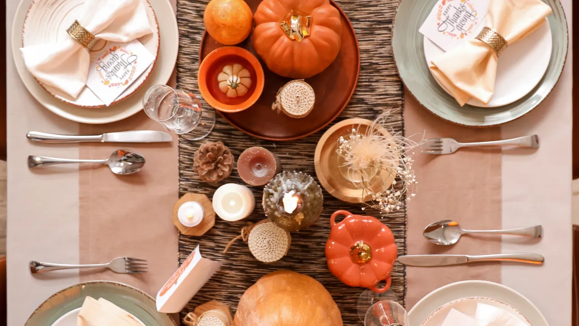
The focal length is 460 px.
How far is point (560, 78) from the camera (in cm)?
73.2
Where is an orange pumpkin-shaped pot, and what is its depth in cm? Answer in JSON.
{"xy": [360, 251], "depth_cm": 67.7}
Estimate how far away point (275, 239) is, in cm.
71.3
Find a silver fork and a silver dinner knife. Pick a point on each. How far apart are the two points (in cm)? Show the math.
Silver fork: pixel (112, 266), depth ≈ 74.6 cm
Silver dinner knife: pixel (468, 259), depth ≈ 73.4 cm
Gap in the image plane ≈ 57.8 cm
Depth gap = 74.6 - 73.4 = 1.2 cm
Straight-line distance = √(gap in the image plane² + depth gap²) = √(57.8² + 1.2²) = 57.8 cm
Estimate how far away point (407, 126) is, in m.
0.75
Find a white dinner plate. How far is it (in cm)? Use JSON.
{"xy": [512, 65], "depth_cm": 71.7}
